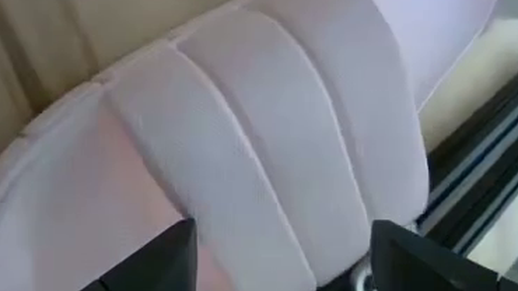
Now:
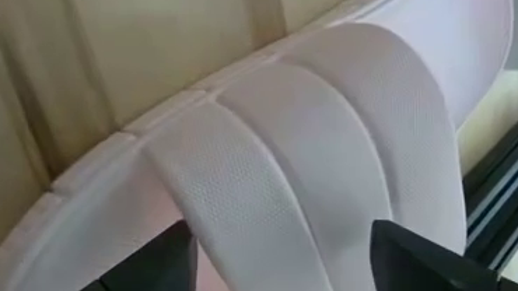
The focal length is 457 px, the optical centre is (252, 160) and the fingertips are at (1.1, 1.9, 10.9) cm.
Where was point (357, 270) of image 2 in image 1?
[319, 217]
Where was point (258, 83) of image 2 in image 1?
[220, 31]
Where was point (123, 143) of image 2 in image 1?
[90, 90]
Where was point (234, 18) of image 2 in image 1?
out of view
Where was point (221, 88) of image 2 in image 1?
[182, 37]
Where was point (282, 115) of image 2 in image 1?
[240, 64]
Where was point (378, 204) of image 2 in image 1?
[336, 156]
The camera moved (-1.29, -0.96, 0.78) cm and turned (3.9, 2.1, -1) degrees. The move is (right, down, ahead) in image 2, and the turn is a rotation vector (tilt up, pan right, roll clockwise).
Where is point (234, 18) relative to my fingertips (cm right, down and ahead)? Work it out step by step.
In image 1: out of view, so can't triangulate
Depth by eye ≈ 15.2 cm
Right of the camera = (x - centre x) × depth / focal length = (234 - 252) × 15.2 / 457 = -0.6 cm
Down from the camera = (y - centre y) × depth / focal length = (18 - 160) × 15.2 / 457 = -4.7 cm
From the fingertips = (right, down, depth) - fingertips = (-0.6, -4.7, 15.2) - (1.1, 1.9, 10.9) = (-1.7, -6.6, 4.3) cm
Between the fingers? no
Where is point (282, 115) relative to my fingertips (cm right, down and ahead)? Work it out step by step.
In image 1: (240, 64)
Lens distortion: small
With the camera's turn undone = (240, 64) rotated by (-3.9, -2.1, 1) degrees = (225, 96)
Shift in x = 225 - 282 = -57 px
Pixels from centre = 225 - 252 = -27 px
Depth = (focal length × move right - pixels from centre × move ahead) / shift = (457 × (-1.29) - (-27) × 0.78) / (-57) = (-589.53 - (-21.06)) / (-57) = -568.47 / (-57) = 10.0 cm
Right of the camera = (x - centre x) × depth / focal length = (282 - 252) × 10.0 / 457 = 0.7 cm
Down from the camera = (y - centre y) × depth / focal length = (115 - 160) × 10.0 / 457 = -1.0 cm
From the fingertips = (right, down, depth) - fingertips = (0.7, -1.0, 10.0) - (1.1, 1.9, 10.9) = (-0.4, -2.9, -0.9) cm
Between the fingers? no
